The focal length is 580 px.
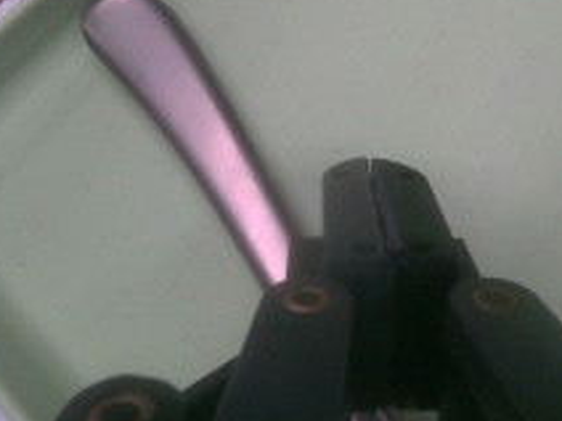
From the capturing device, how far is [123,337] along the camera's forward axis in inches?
4.66

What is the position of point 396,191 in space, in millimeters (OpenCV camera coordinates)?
(18, -3, 89)

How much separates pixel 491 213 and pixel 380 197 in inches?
1.48

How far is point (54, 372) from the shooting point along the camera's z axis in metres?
0.116

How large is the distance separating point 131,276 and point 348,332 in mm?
67

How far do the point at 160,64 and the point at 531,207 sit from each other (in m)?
0.083

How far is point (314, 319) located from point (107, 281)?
65 mm

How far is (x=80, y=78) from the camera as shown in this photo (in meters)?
0.127

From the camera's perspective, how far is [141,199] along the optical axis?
122 mm

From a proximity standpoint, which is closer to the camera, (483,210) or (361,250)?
(361,250)

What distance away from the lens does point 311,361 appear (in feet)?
0.202

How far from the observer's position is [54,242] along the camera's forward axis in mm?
123

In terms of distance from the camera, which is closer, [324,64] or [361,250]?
[361,250]

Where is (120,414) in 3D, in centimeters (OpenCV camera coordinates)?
(-1.6, 2.0, 5.9)

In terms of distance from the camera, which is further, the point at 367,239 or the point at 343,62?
the point at 343,62

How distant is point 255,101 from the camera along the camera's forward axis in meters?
0.123

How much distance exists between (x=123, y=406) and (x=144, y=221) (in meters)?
0.065

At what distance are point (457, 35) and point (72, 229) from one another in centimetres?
9.1

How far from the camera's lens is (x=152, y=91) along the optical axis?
123 mm

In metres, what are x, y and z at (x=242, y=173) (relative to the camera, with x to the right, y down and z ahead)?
(-0.008, -0.008, 0.118)

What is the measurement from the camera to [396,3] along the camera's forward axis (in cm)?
12.3
